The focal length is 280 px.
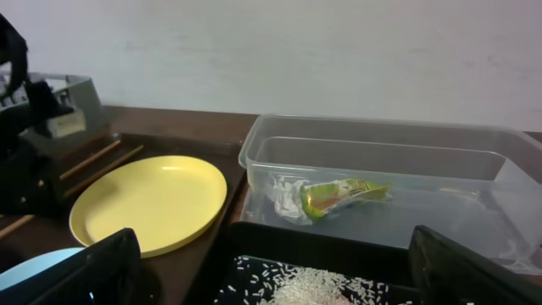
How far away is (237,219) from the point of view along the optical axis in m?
0.33

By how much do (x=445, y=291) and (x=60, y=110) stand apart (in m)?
0.38

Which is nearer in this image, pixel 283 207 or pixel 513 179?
pixel 283 207

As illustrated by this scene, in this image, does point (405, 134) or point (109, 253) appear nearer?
point (109, 253)

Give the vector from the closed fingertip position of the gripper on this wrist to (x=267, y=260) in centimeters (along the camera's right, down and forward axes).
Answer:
(-0.1, 7.7, 18.7)

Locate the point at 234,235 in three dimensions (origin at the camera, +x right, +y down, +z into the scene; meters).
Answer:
(-0.036, 0.087, 0.285)

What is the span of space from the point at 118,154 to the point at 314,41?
1.345 feet

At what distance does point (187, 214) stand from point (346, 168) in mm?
218

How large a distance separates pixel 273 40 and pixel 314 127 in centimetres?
26.0

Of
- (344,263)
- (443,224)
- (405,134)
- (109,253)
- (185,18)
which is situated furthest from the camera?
(185,18)

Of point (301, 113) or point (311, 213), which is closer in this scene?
point (311, 213)

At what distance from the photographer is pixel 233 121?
23.38 inches

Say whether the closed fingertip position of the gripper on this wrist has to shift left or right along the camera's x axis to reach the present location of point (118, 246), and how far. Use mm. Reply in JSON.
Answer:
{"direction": "left", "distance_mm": 48}

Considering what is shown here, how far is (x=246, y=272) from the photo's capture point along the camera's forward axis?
10.65 inches

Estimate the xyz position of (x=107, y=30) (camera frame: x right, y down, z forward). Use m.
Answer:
(-0.344, -0.258, 0.584)

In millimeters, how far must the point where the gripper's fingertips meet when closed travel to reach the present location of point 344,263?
196

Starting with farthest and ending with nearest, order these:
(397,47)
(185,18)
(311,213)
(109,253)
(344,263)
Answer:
(185,18)
(397,47)
(311,213)
(344,263)
(109,253)

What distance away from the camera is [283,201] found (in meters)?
0.30

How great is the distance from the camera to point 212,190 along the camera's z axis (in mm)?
373

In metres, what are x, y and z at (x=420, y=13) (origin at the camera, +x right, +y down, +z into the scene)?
(0.263, -0.239, 0.470)

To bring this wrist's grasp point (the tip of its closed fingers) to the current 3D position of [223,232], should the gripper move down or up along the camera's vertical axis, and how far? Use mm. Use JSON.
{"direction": "down", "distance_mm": 49}

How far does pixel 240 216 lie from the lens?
1.078ft

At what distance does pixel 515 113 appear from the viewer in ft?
1.71

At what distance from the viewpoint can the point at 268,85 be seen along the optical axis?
0.58 metres

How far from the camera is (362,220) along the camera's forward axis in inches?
12.64

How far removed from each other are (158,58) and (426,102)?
0.56 meters

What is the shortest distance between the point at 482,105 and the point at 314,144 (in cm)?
39.3
